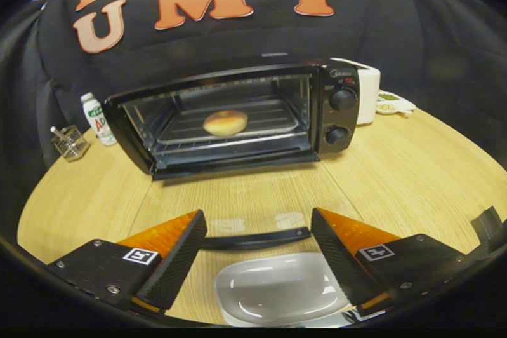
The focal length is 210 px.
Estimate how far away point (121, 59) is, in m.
0.681
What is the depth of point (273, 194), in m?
0.313
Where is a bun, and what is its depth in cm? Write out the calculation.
Position in the image: (224, 122)
Endpoints: (203, 123), (247, 123)
Size in pixels = 247 − 203 = 44 px
Real size ≈ 7.1 cm
Depth = focal length × real size / size in pixels = 210 × 7.1 / 44 = 33.9 cm
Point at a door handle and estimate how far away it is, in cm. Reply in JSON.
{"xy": [255, 239], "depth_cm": 22.2}
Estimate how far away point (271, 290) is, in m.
0.170
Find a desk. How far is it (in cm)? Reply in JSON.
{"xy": [417, 179], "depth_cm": 28.8}
